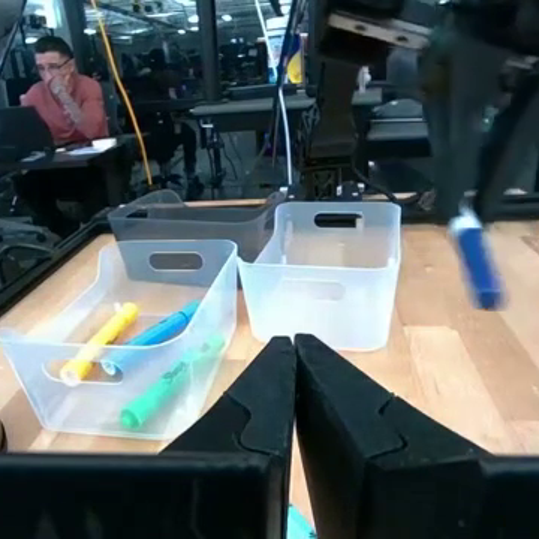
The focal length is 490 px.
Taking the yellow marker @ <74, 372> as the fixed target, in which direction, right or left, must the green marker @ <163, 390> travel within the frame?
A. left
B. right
A
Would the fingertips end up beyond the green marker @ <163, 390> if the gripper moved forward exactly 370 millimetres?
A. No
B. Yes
B
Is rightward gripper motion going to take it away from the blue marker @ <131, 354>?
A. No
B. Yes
B
